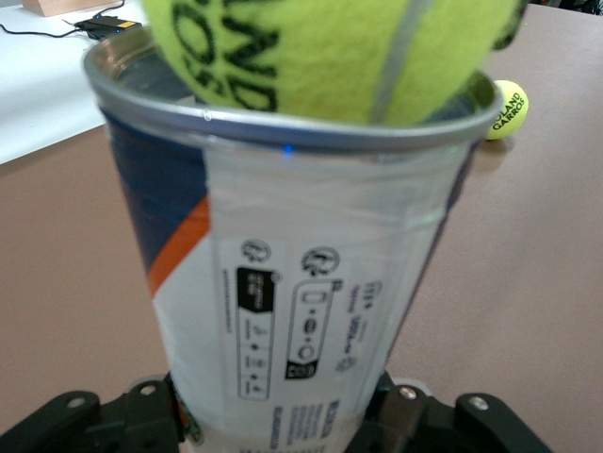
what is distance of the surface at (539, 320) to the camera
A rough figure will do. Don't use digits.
Twenty-seven centimetres.

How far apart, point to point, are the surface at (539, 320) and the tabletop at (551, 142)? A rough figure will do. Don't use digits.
Twenty-eight centimetres.

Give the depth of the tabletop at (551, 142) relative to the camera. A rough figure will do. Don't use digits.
Forty-four centimetres.

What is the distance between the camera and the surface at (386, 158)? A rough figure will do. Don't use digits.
Six centimetres.

